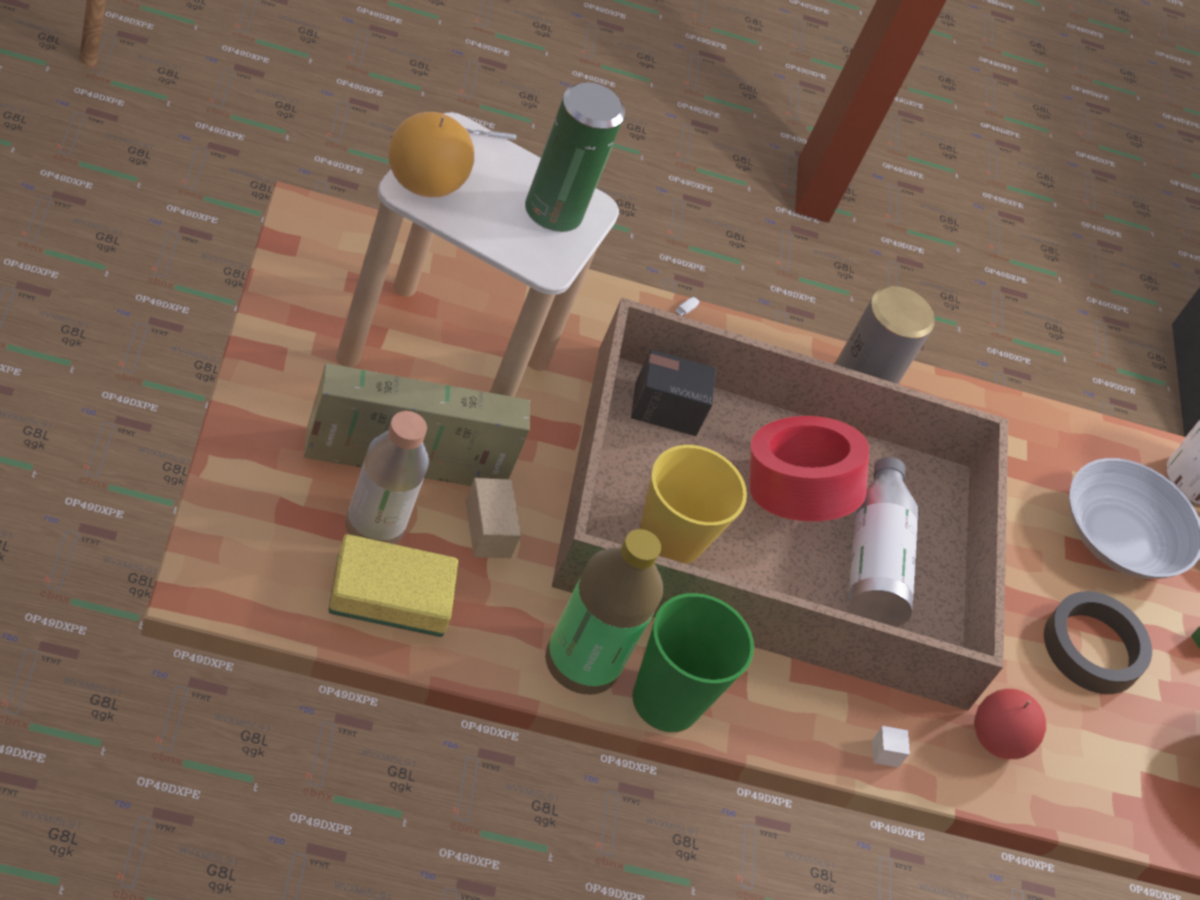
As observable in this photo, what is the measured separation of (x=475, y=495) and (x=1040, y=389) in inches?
70.63

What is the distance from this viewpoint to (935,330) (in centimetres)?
344.6

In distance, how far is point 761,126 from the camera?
3.642 m

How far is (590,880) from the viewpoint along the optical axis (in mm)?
2633

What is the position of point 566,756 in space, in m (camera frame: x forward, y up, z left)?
(2.735, -0.403, 0.044)

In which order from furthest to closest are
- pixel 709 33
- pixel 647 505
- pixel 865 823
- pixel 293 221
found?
pixel 709 33
pixel 865 823
pixel 293 221
pixel 647 505

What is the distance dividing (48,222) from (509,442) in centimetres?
143.8

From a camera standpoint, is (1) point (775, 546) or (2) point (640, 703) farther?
(1) point (775, 546)

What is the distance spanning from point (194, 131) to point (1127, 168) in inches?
68.09

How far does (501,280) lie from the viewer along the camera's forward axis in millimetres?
2066

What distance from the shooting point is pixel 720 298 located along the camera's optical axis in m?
3.348

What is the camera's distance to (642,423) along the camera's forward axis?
1.998 metres

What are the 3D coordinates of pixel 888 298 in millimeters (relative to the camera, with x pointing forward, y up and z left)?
(2028, 148, -281)

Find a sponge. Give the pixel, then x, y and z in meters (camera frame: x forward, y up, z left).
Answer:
(393,586), at (1.766, -0.116, 0.175)

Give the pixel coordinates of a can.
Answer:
(888,334)

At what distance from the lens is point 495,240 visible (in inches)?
70.11

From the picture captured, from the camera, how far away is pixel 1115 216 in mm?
3771

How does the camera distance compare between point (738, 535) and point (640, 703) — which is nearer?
point (640, 703)

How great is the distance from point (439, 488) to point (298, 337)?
20.5 cm
